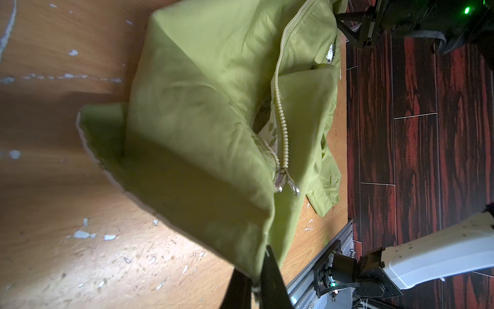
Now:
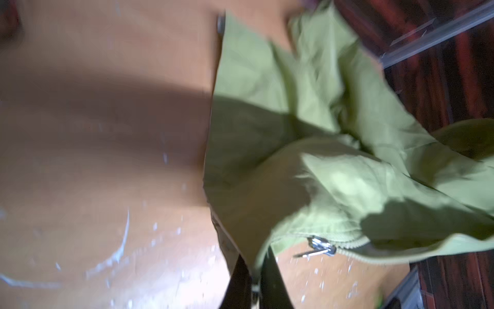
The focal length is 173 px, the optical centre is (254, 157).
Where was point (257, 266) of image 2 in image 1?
on the gripper
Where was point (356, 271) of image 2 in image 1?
[312, 210]
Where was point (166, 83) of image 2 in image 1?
out of view
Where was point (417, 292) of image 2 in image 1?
[350, 240]
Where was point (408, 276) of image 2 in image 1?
[346, 226]
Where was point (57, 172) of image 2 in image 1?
out of view
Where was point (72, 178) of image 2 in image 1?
out of view
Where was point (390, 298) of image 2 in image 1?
[334, 239]
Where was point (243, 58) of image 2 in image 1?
out of view
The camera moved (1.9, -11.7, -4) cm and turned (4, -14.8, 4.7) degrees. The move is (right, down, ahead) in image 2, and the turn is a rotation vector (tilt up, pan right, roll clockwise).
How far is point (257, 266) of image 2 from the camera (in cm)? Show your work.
Match in image 1: it moves with the camera, so can't triangulate
Depth ~ 7.2 cm
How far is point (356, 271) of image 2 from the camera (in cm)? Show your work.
Match in image 1: (312, 210)
Lens distortion: small, but non-square pixels can throw off triangulation
Depth ~ 40.0 cm
